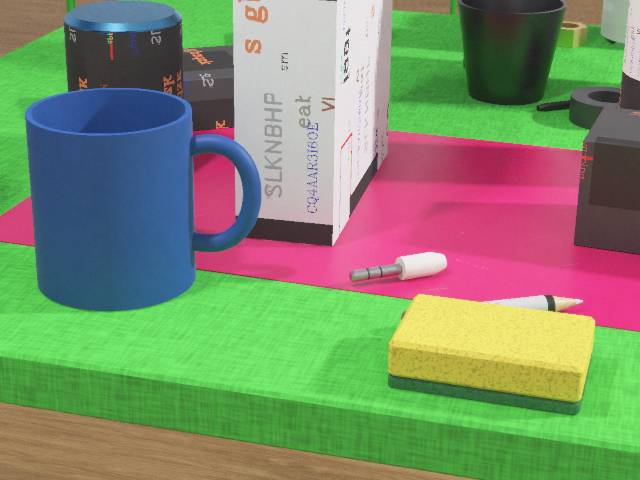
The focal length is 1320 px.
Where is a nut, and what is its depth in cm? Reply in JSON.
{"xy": [572, 35], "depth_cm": 121.2}
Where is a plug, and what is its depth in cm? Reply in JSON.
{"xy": [404, 267], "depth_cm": 71.8}
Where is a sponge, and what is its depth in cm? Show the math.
Position in the image: (492, 353)
Opposite edges: (391, 340), (589, 366)
Span in the image = √((589 − 391)² + (366 − 340)²) = 200 px
Physical span ≈ 8.9 cm
Depth = focal length × physical span ÷ span in the image = 1320 × 8.9 ÷ 200 = 58.7 cm
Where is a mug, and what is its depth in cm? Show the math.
Position in the image: (123, 197)
Opposite edges: (32, 205), (261, 187)
Span in the image = √((261 − 32)² + (205 − 187)²) = 230 px
Physical span ≈ 11.9 cm
Depth = focal length × physical span ÷ span in the image = 1320 × 11.9 ÷ 230 = 68.3 cm
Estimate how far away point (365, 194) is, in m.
0.85
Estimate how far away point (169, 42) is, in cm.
82.0
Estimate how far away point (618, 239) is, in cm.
76.1
